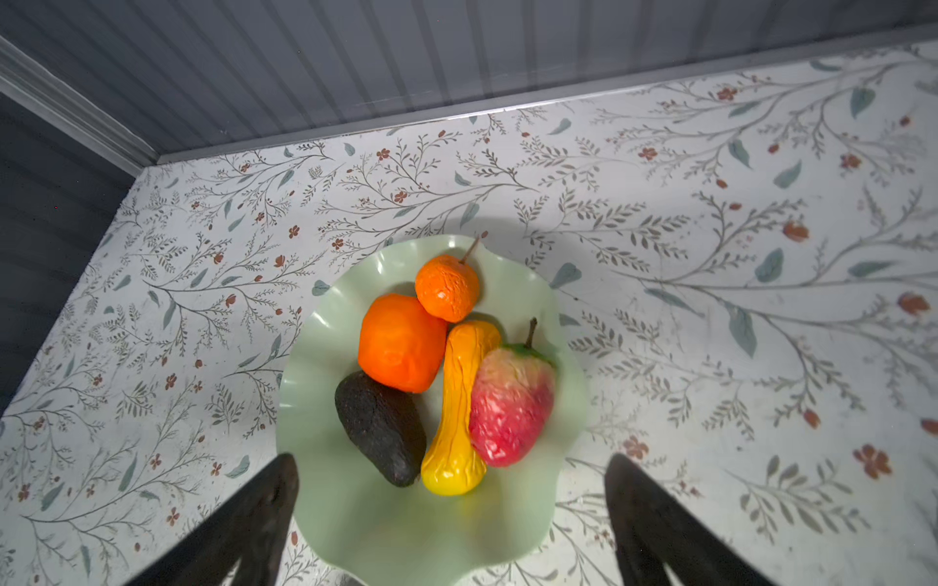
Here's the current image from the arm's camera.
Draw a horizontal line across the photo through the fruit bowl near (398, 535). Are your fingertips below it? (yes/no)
No.

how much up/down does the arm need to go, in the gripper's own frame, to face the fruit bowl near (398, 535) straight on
Down by 148 mm.

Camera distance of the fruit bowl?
About 216 mm.

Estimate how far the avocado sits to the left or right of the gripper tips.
Left by 51 mm.

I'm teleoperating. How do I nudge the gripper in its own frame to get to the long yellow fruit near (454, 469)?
Right by 3 mm, then down by 113 mm, then forward by 82 mm.

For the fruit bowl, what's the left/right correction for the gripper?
Left by 33 mm.

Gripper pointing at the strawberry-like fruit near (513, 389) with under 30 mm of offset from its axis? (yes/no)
No.

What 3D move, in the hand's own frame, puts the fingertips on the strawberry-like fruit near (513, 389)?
Right by 38 mm, then down by 51 mm, then forward by 85 mm.

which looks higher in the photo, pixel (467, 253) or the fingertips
Pixel (467, 253).

